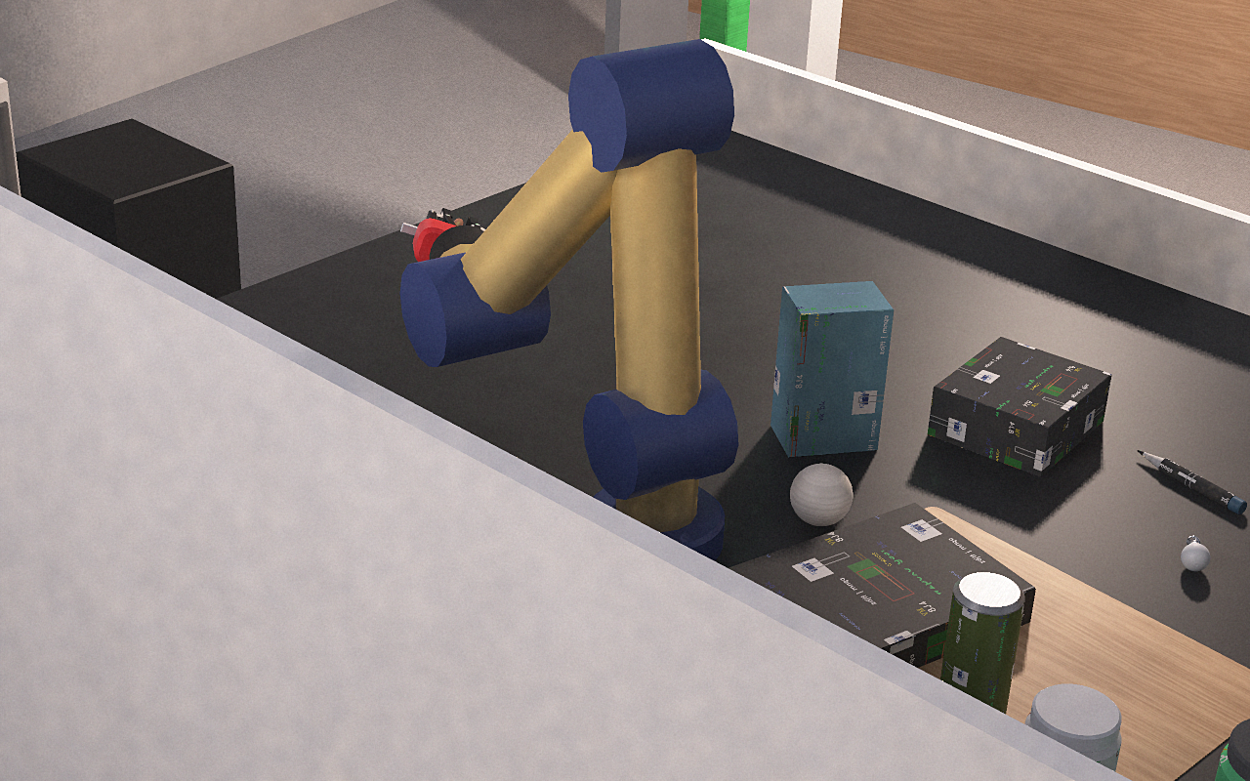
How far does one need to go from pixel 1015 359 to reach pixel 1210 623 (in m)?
0.386

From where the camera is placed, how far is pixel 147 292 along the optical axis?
1401mm

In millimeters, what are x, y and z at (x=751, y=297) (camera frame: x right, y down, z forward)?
(141, -104, 2189)

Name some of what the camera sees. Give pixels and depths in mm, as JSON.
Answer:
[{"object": "can", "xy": [983, 637], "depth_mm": 1454}, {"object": "box", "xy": [831, 368], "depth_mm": 1846}]

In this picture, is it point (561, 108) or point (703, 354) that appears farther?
point (561, 108)

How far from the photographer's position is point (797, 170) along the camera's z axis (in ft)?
8.259

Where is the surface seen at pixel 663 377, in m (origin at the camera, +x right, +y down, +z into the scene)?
(0.032, -0.011, 1.634)

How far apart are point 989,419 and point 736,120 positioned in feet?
2.812

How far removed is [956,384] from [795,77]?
0.737m

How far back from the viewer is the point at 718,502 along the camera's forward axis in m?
1.749

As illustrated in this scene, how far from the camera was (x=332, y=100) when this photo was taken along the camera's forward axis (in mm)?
4815

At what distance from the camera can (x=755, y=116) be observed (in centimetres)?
259.4

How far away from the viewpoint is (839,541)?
5.559 feet

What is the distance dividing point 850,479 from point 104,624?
2.269 ft

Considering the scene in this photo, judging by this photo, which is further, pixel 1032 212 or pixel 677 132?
pixel 1032 212

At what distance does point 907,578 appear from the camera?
164.9 centimetres

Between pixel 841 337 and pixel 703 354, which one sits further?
pixel 703 354

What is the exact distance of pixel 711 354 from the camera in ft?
6.774
